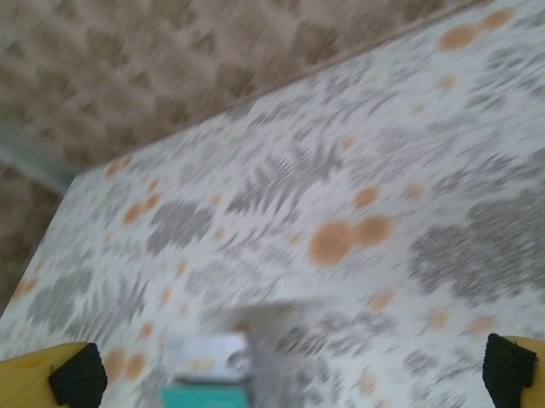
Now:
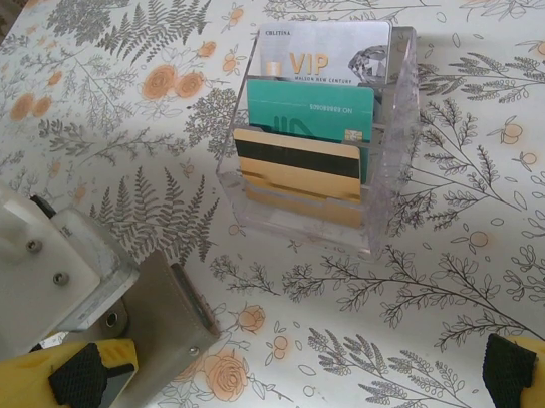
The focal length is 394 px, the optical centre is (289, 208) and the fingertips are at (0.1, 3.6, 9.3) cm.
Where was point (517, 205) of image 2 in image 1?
out of view
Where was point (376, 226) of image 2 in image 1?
out of view
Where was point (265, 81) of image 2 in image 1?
[175, 385]
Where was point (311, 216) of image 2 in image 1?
out of view
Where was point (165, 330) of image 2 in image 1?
out of view
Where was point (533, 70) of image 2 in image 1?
[371, 323]
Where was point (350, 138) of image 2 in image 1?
out of view
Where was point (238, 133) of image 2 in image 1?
out of view
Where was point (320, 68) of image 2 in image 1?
[209, 368]
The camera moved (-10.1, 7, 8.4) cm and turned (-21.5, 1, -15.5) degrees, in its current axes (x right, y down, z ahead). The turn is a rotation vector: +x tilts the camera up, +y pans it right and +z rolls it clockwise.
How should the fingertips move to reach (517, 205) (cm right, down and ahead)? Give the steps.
In image 1: out of view, so can't triangulate
Estimated depth ≈ 21.4 cm
Right of the camera ≈ 12.6 cm
Down from the camera ≈ -0.2 cm
Offset = (right, down, depth) - fingertips = (12.6, -0.2, 21.4) - (0.1, 3.6, 9.3) = (12.5, -3.8, 12.1) cm
Between the fingers? no
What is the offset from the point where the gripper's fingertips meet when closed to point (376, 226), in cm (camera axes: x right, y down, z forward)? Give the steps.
In image 1: out of view, so can't triangulate
Estimated depth ≈ 23.3 cm
Right of the camera = (x - centre x) × depth / focal length = (376 - 289) × 23.3 / 394 = 5.1 cm
Down from the camera = (y - centre y) × depth / focal length = (226 - 208) × 23.3 / 394 = 1.1 cm
Offset = (right, down, depth) - fingertips = (5.1, 1.1, 23.3) - (0.1, 3.6, 9.3) = (5.0, -2.5, 14.0) cm
Between the fingers? no
